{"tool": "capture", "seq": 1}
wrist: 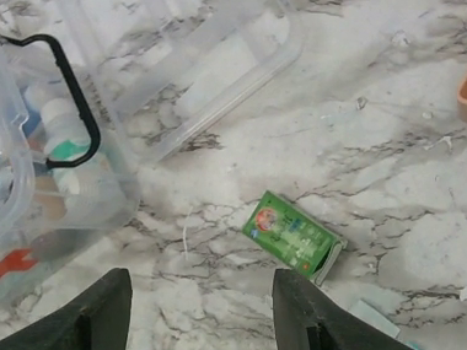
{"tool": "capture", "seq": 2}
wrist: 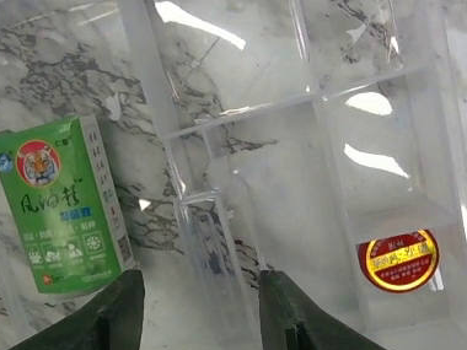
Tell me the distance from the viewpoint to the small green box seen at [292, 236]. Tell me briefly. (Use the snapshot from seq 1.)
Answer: Approximately 30.6 cm.
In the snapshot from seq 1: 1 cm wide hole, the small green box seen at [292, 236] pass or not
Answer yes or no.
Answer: no
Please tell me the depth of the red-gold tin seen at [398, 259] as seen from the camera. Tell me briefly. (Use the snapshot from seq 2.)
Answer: Estimated at 16.1 cm.
